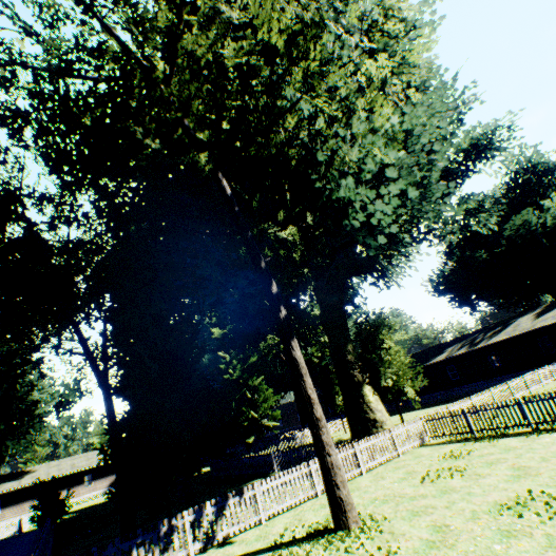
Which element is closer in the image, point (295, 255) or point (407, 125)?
point (295, 255)

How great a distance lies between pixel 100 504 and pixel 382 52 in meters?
49.7

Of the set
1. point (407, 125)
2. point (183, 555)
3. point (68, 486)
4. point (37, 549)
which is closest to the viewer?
point (183, 555)

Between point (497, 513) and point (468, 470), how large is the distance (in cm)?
389

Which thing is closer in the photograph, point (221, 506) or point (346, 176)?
point (221, 506)

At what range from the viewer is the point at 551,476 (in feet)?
25.7

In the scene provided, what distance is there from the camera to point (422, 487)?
32.3 ft

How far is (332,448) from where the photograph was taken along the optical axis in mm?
9108

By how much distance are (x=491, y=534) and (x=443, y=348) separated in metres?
39.1

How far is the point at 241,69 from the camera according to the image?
9.24 metres

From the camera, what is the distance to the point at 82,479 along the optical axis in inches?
1817

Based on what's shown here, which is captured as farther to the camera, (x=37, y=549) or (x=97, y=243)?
(x=97, y=243)

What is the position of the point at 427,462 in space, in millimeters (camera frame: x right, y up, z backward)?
(5912, -7315, -12637)

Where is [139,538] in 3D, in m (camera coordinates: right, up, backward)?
(-4.01, -7.59, -9.39)

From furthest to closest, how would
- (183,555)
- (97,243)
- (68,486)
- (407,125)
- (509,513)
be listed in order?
(68,486) → (407,125) → (97,243) → (183,555) → (509,513)

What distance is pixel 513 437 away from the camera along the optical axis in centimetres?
1259

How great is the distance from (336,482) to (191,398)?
20340 millimetres

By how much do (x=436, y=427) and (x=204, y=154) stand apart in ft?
53.6

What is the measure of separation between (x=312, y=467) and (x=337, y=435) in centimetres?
2514

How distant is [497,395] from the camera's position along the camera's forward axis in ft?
70.2

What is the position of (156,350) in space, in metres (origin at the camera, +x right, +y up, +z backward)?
(-7.37, -4.52, -20.52)

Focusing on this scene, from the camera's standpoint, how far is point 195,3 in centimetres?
916

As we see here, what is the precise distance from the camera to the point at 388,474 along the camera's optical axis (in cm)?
1265
